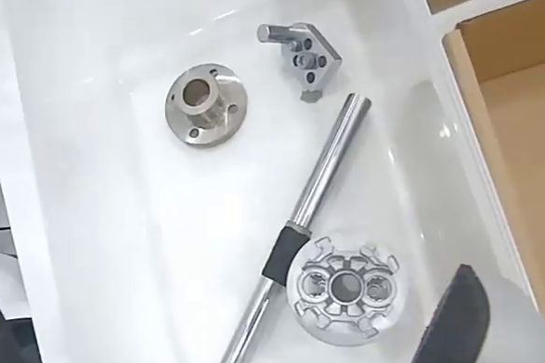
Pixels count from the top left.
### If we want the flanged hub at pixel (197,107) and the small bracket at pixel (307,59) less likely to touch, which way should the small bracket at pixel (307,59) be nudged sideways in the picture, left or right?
right

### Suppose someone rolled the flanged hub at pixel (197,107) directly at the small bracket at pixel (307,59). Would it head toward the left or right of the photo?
right

